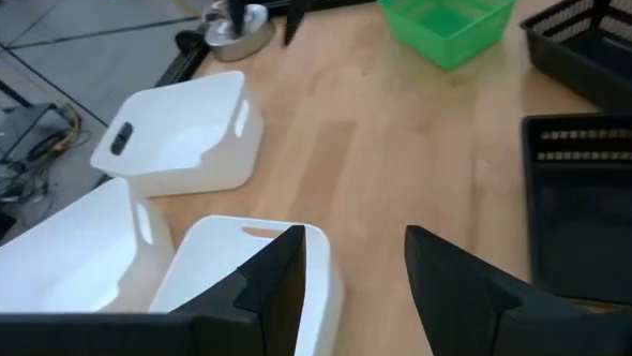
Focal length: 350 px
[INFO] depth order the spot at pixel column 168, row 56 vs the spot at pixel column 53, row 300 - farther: spot at pixel column 168, row 56
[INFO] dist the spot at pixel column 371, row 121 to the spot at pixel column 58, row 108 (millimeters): 2685
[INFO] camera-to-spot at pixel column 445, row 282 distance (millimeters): 77
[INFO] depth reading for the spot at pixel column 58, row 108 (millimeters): 2375
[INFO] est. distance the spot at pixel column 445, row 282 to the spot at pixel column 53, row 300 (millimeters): 502
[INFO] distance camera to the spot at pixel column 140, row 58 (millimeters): 2628
